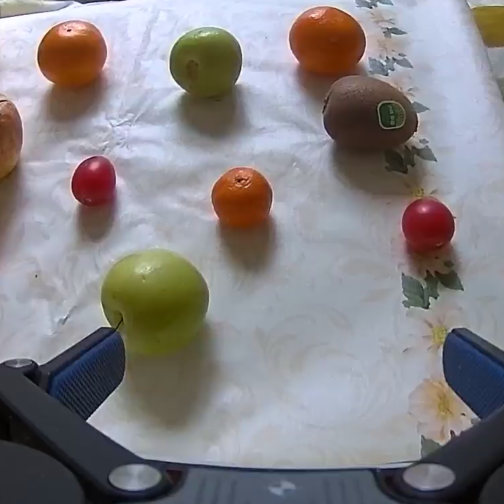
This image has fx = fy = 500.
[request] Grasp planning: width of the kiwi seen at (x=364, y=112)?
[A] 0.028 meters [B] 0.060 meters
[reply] B
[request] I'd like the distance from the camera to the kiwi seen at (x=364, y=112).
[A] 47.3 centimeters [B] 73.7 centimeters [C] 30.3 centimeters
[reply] C
